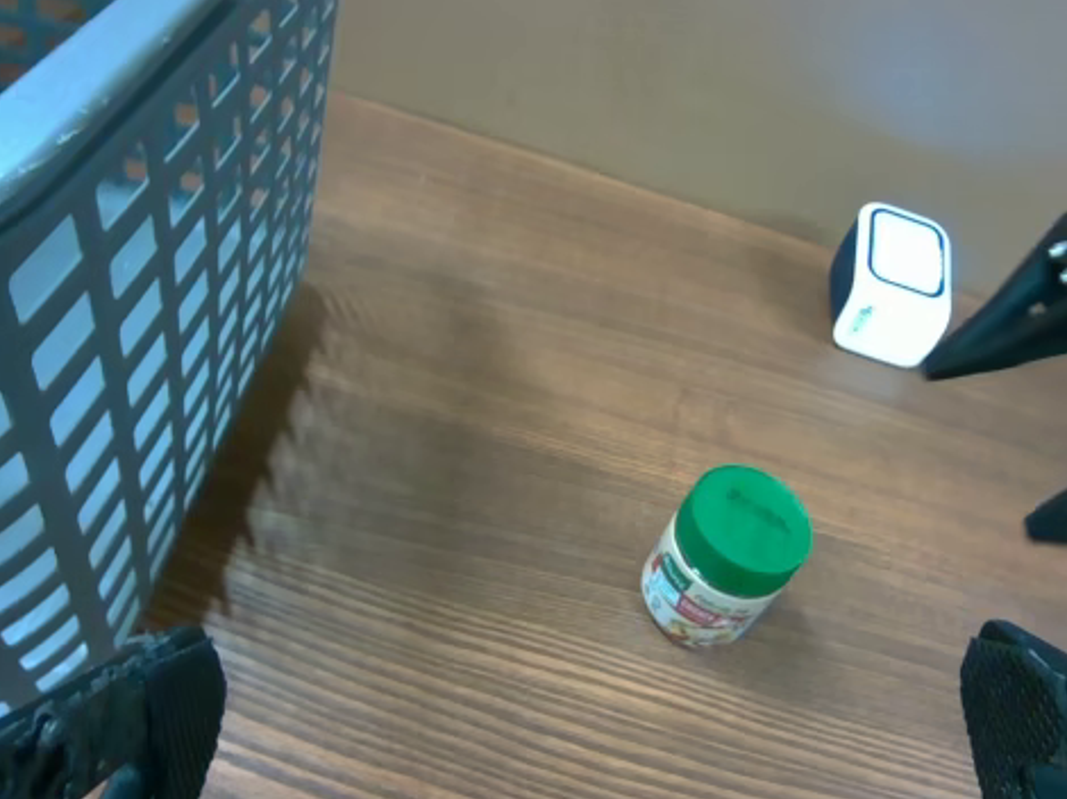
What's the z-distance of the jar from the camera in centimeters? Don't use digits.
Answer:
thirty-five centimetres
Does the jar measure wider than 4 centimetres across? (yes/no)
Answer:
yes
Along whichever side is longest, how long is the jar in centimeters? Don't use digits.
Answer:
ten centimetres
